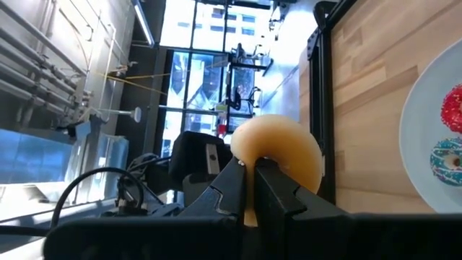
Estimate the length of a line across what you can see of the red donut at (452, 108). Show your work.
Real size ≈ 4.0 cm
Edges: (451, 89), (451, 130)
Size in pixels = 130 - 89 = 41 px
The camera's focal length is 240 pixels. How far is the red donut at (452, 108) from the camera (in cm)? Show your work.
Distance from the camera = focal length * real size / size in pixels = 240 * 4.0 / 41 = 23.4 cm
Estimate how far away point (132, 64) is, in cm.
410.5
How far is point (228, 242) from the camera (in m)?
0.036
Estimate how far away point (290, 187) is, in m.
0.073
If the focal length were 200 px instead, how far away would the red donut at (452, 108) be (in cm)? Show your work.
Distance from the camera = focal length * real size / size in pixels = 200 * 4.0 / 41 = 19.5 cm
